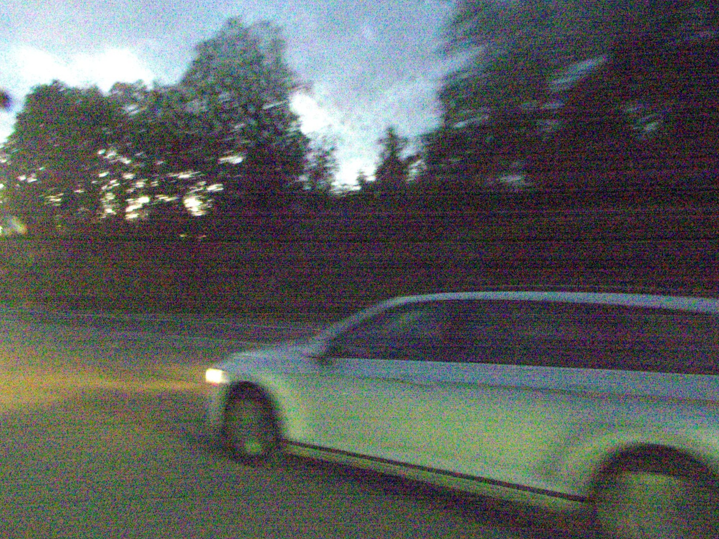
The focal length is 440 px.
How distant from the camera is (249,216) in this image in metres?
42.2

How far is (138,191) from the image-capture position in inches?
2042

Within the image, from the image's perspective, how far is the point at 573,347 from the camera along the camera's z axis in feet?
9.40

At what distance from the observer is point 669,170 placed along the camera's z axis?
25983 mm

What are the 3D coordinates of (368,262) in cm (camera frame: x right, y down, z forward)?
(44, -35, 2448)

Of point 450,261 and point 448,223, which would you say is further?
point 448,223

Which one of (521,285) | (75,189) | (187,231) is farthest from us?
(75,189)

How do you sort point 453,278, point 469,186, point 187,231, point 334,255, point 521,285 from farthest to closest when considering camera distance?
1. point 187,231
2. point 469,186
3. point 334,255
4. point 453,278
5. point 521,285

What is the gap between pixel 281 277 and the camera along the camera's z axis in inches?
1040

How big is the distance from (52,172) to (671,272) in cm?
6134

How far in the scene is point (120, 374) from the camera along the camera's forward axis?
7.09 m

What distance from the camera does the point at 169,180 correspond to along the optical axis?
121 feet

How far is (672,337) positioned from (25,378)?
27.0ft

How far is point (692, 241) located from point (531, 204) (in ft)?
41.0

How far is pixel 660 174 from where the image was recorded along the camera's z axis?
28555 millimetres

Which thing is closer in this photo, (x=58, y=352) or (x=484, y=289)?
(x=58, y=352)

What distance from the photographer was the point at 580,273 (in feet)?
61.2

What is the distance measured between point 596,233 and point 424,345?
18.3 metres

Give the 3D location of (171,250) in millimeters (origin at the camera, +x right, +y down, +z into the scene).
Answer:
(-20879, -1999, 48184)

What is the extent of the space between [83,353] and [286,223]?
32.8 metres

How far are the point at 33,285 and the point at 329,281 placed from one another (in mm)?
33480

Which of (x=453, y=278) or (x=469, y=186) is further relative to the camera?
(x=469, y=186)

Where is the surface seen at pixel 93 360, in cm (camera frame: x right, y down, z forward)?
(-515, 170, 829)
